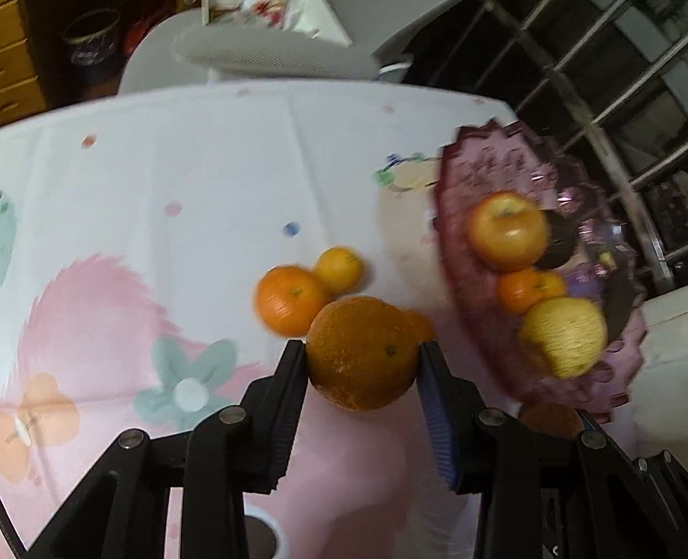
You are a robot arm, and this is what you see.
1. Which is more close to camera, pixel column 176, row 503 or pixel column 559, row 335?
Pixel column 176, row 503
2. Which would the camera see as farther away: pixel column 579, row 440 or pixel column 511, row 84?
Pixel column 511, row 84
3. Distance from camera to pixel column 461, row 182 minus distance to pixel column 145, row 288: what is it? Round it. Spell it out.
Five centimetres
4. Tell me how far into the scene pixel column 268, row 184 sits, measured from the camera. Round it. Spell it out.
Twenty-six centimetres
